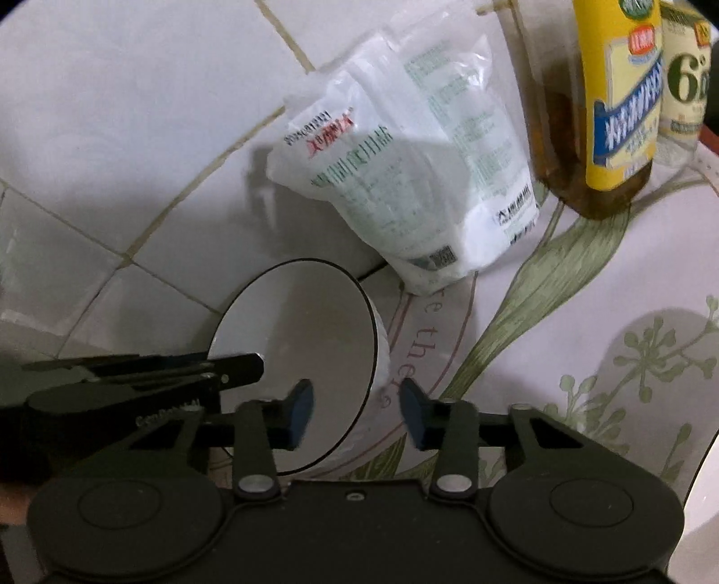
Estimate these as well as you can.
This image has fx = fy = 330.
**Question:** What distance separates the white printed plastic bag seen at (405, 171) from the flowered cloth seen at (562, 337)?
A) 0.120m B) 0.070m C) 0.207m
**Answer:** A

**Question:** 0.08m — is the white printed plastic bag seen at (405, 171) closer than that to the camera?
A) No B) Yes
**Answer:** A

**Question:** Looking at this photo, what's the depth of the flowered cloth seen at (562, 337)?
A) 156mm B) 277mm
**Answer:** A

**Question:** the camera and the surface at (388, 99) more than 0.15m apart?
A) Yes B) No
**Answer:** B

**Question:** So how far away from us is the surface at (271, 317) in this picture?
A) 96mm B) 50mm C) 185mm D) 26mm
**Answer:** C

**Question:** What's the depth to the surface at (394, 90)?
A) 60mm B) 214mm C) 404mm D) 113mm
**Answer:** D

